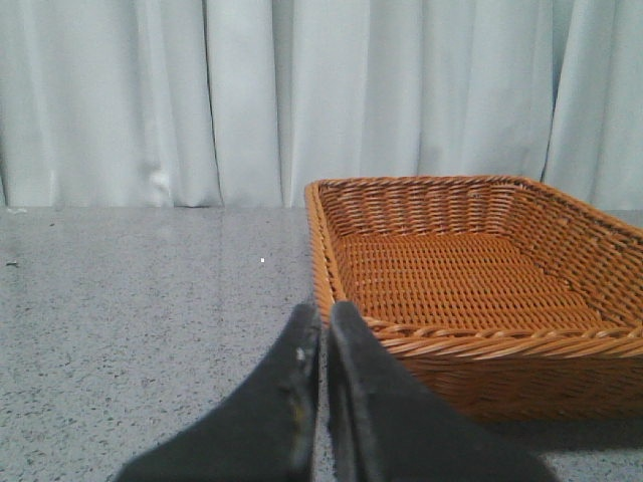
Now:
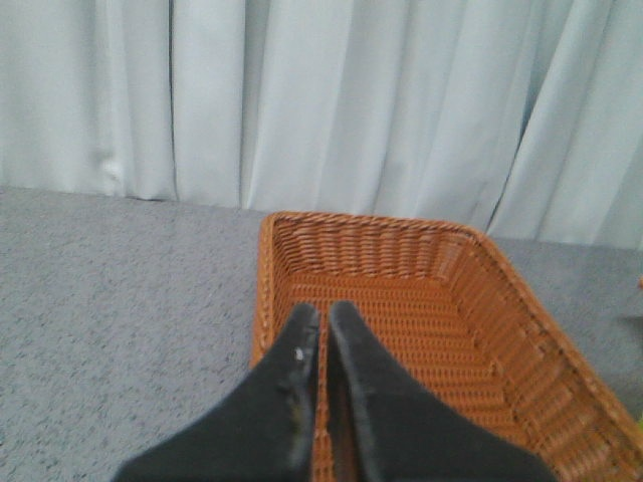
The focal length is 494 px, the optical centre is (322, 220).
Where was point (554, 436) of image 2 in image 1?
out of view
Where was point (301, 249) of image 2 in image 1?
[348, 214]
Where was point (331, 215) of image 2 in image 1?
[373, 179]
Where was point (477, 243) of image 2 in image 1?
[529, 187]
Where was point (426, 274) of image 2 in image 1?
[480, 229]
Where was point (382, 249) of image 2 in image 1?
[430, 207]
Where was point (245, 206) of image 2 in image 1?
[288, 204]
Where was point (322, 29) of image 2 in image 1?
[343, 18]
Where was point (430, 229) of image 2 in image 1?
[476, 183]
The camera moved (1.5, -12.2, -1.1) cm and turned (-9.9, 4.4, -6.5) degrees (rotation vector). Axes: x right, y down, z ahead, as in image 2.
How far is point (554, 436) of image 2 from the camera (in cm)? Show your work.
Same point in image 1: out of view, so can't triangulate
Estimated depth ~ 34.5 cm
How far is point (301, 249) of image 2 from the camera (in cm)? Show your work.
Same point in image 1: (348, 214)
Lens distortion: small
With the camera's turn undone = (348, 214) rotated by (9.9, -4.4, 6.5) degrees = (316, 129)
Disparity in y = 129 - 249 = -120 px
Pixels from centre = 129 - 220 = -91 px
Depth = (focal length * move down - pixels from centre * move ahead) / disparity = (494 * (-12.2) - (-91) * (-1.1)) / (-120) = (-6026.8 - 100.1) / (-120) = -6126.9 / (-120) = 51.1 cm
